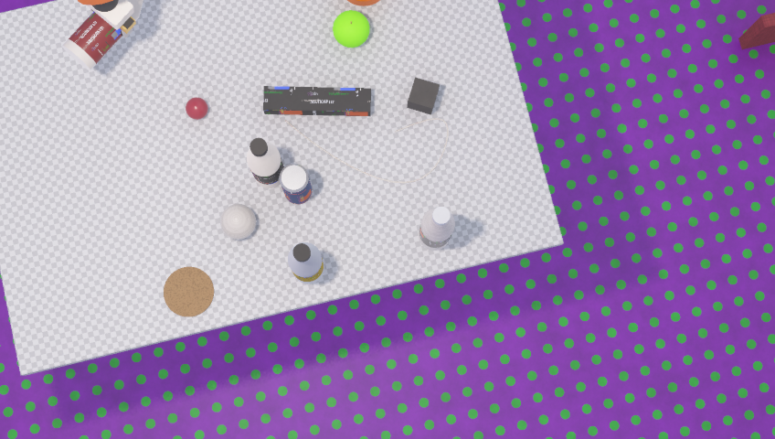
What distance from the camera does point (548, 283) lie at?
10.375 ft

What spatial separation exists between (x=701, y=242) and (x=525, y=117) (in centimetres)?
112.1

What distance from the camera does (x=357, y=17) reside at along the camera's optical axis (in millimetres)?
2229

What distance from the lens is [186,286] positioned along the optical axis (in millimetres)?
2200

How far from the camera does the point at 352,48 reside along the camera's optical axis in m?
2.284

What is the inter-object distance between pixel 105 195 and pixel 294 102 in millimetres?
401

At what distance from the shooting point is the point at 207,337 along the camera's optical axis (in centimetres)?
312.4

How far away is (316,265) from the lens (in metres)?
2.063

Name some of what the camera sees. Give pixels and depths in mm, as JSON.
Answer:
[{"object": "cube", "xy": [422, 96], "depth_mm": 2220}, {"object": "bottle", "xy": [436, 228], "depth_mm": 2047}]

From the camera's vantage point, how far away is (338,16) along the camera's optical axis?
224.2 centimetres

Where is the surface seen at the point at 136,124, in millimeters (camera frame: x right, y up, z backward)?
(-482, 182, -2252)

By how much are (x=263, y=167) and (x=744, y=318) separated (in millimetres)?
1636

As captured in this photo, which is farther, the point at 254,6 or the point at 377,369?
the point at 377,369

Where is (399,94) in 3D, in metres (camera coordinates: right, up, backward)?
(0.024, 0.242, -2.270)

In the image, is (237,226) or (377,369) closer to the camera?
(237,226)

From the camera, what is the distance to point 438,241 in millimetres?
2106

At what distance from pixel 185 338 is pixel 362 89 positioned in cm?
116.3

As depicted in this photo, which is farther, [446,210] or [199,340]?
[199,340]
